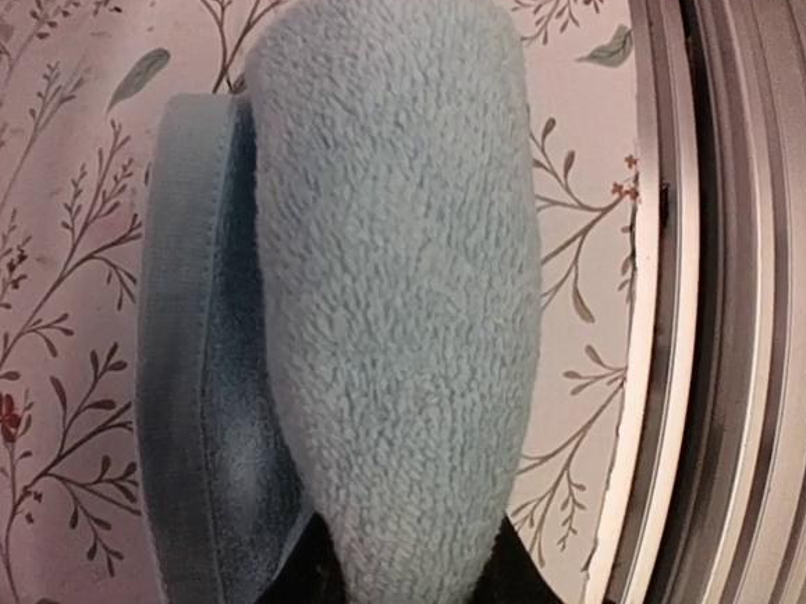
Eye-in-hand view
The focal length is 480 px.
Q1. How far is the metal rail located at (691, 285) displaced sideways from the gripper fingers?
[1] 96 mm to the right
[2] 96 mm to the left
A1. 1

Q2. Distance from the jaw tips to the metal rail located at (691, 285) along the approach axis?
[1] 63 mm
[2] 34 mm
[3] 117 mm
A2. 1

